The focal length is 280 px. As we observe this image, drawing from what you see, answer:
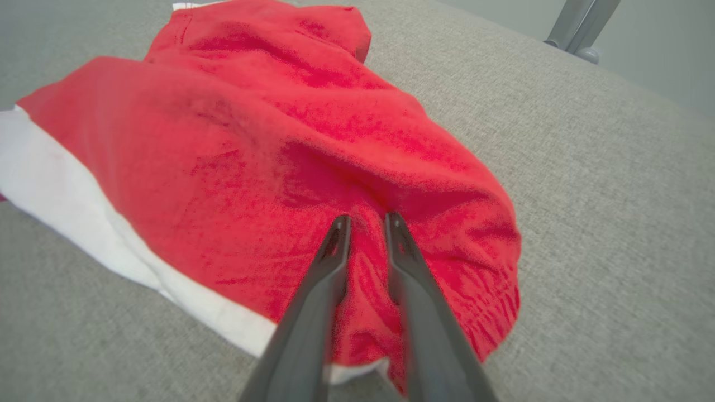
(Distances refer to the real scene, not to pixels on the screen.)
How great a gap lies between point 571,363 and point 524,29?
1.924ft

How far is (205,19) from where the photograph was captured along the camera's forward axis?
13.6cm

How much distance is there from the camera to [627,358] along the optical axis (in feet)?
0.316

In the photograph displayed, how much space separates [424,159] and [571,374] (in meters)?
0.092

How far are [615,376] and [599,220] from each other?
66mm

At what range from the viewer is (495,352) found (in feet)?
0.323

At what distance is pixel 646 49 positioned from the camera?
1.310ft

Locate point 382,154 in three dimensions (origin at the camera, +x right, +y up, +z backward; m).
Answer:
(0.009, 0.016, -0.097)

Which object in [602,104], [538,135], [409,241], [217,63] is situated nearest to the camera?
[409,241]

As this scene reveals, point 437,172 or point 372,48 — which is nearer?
point 437,172

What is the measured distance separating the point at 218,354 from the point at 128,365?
3.7 centimetres

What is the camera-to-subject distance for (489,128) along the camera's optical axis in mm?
157

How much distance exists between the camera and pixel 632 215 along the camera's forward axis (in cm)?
12.8

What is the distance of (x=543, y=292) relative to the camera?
0.109 metres

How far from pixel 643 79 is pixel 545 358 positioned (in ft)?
1.885

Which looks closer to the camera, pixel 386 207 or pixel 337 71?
pixel 386 207

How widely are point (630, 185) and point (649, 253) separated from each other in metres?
0.039

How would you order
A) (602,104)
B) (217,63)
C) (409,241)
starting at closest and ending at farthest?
(409,241), (217,63), (602,104)

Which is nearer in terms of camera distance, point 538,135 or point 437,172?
point 437,172

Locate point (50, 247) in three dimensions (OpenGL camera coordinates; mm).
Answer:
(-153, -24, -130)

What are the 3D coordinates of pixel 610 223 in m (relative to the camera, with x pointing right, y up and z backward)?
(0.118, -0.011, -0.125)

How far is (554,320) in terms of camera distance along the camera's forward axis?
104mm

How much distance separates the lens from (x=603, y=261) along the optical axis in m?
0.116
